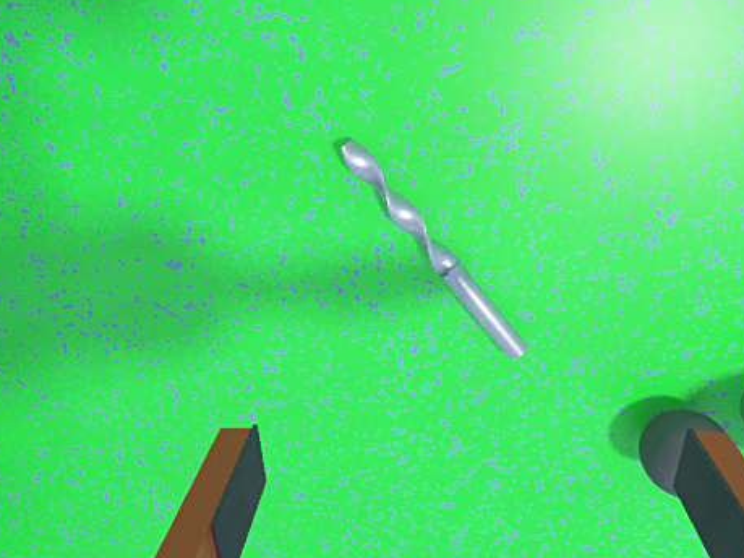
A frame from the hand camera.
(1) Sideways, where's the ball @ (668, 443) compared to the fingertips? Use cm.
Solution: right: 9.6 centimetres
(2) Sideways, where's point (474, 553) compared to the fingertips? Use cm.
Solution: right: 1.7 centimetres
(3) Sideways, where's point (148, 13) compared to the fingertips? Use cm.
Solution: left: 11.1 centimetres
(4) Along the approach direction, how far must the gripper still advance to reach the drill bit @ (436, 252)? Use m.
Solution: 0.110 metres
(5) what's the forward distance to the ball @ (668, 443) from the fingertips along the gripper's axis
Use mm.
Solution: 91 millimetres
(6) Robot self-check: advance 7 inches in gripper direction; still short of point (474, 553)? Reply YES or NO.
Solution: NO
